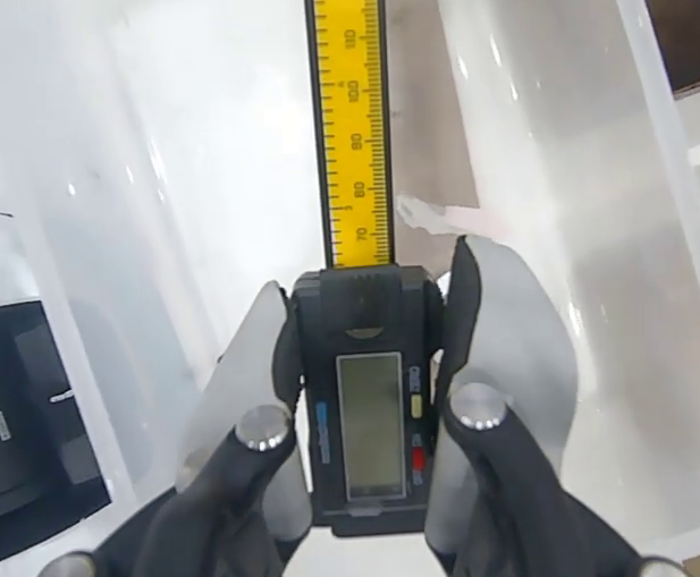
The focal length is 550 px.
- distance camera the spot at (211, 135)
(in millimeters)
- 252 mm or so.
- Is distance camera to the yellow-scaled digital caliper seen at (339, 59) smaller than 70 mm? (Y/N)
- N
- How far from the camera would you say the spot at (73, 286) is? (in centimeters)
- That's 16.7 cm.
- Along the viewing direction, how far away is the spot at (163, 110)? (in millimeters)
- 252 mm, roughly.
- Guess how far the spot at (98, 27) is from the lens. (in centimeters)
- Somewhere near 25.1 cm.
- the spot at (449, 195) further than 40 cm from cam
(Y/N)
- N
